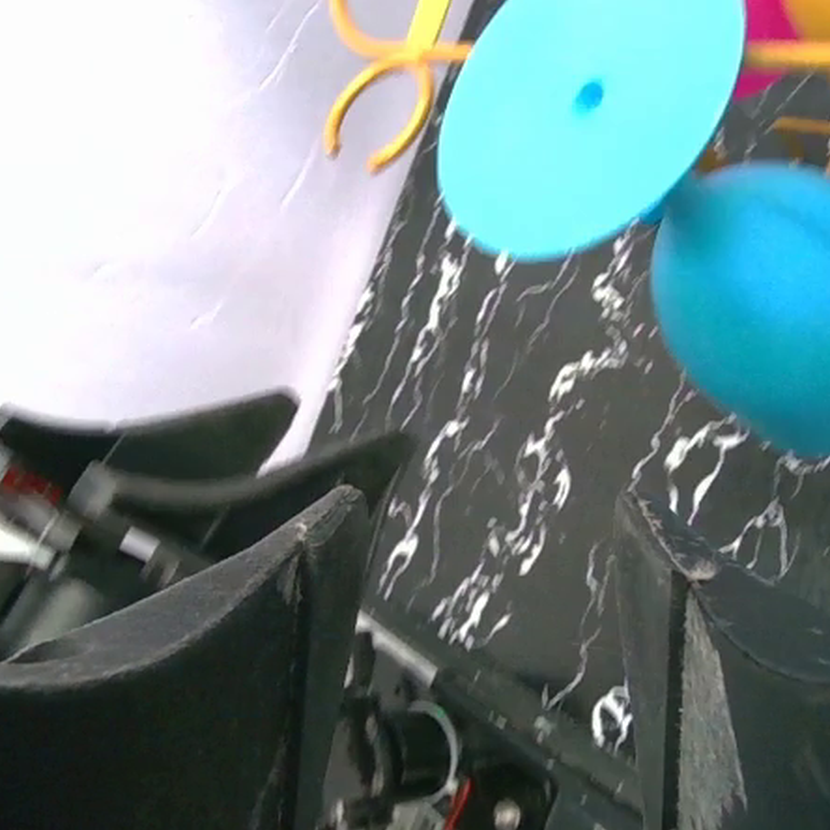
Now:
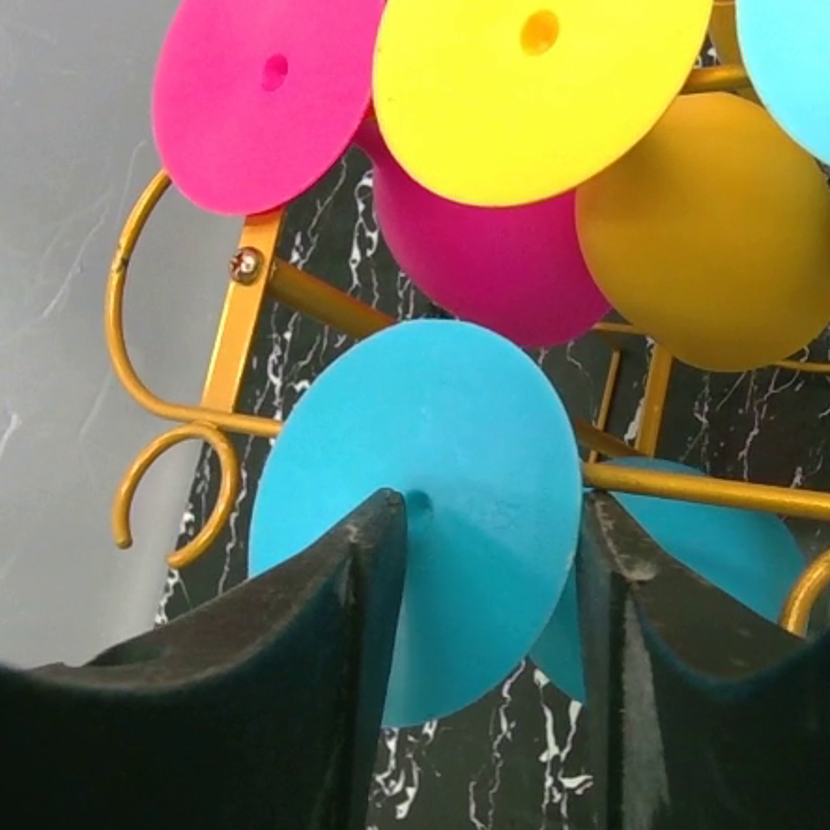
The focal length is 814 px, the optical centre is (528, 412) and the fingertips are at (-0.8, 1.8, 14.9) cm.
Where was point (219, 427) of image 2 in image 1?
[421, 57]
